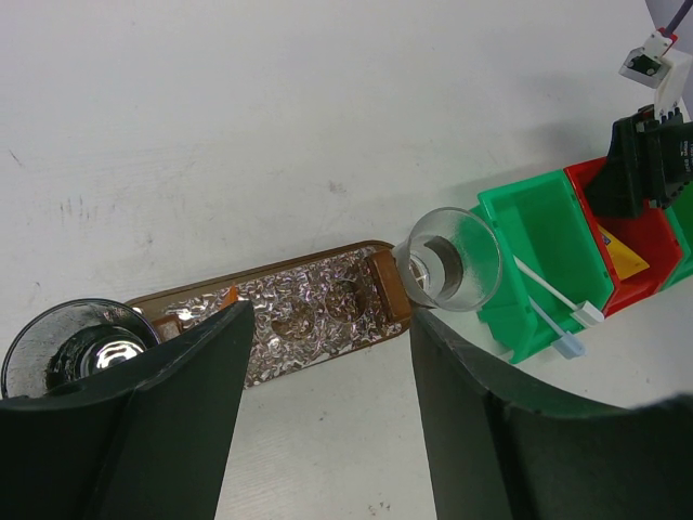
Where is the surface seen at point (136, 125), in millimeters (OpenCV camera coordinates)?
(-202, -136, 411)

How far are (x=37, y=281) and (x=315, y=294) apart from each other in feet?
0.792

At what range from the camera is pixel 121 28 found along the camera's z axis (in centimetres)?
42.5

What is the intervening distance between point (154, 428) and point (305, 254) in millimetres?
362

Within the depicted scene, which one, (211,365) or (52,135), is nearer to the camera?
(211,365)

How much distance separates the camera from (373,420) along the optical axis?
423 mm

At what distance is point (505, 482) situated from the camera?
2.37 inches

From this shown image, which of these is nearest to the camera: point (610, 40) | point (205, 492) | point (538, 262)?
point (205, 492)

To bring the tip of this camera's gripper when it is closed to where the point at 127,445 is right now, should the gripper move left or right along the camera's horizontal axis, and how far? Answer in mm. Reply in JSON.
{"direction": "left", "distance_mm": 30}

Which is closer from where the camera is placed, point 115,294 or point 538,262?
point 115,294

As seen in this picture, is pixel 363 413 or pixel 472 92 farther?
pixel 472 92

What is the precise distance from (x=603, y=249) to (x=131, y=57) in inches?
20.71

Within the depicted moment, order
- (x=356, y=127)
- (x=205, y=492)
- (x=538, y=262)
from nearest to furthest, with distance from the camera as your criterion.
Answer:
1. (x=205, y=492)
2. (x=356, y=127)
3. (x=538, y=262)

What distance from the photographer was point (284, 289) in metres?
0.328

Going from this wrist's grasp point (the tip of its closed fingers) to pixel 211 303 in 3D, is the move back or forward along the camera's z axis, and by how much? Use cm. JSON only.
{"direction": "forward", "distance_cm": 16.2}

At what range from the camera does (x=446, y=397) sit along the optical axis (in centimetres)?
9.4

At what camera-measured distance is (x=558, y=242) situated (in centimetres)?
48.5

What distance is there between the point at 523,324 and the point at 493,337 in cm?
6.9

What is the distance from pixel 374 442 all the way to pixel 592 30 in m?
0.675

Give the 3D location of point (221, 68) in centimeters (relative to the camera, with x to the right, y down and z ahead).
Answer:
(-13.0, -20.8, 44.9)

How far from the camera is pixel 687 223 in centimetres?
57.4

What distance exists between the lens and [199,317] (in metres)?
0.307

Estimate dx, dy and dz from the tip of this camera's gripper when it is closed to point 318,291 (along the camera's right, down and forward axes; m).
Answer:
(-0.015, 0.004, 0.186)

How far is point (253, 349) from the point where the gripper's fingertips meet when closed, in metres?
0.181

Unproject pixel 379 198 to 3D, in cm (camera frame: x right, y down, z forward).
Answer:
(3.9, -7.3, 47.5)

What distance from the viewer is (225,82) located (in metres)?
0.447

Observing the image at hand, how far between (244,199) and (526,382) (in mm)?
383
